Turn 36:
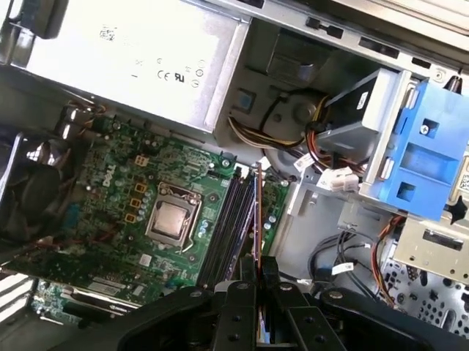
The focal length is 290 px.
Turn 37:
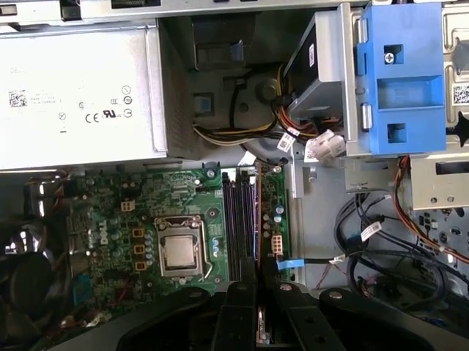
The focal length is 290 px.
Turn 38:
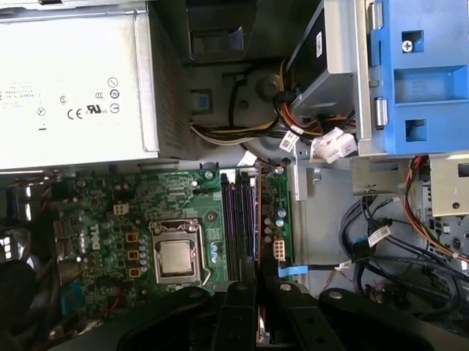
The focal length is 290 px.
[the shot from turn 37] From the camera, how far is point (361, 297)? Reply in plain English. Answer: The depth is 10.5 centimetres.
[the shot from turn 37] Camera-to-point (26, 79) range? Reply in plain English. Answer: The depth is 16.9 centimetres.
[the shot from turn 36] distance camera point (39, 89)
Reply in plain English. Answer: 22.7 centimetres.
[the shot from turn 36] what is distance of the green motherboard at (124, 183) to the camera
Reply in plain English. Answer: Its depth is about 33.5 centimetres.
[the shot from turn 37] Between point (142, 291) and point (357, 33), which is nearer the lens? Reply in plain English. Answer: point (357, 33)
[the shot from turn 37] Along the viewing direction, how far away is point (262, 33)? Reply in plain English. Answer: About 21.3 centimetres.
